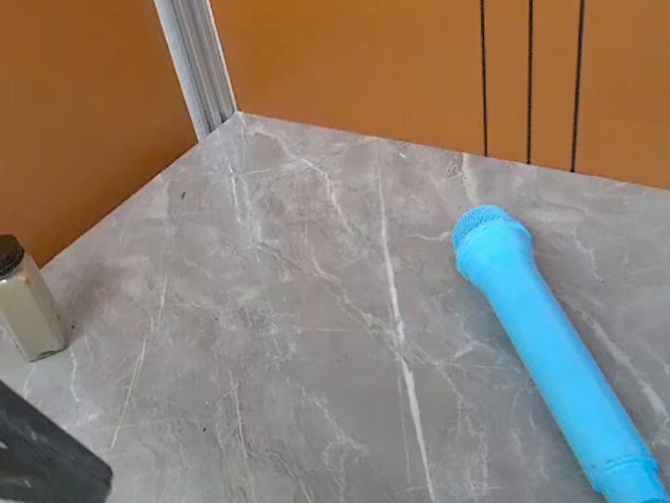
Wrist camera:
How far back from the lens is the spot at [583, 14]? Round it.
57 centimetres
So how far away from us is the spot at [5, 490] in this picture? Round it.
15 centimetres
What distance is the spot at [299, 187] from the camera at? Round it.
71 centimetres
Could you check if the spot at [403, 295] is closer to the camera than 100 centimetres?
yes
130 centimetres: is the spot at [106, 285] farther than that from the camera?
no
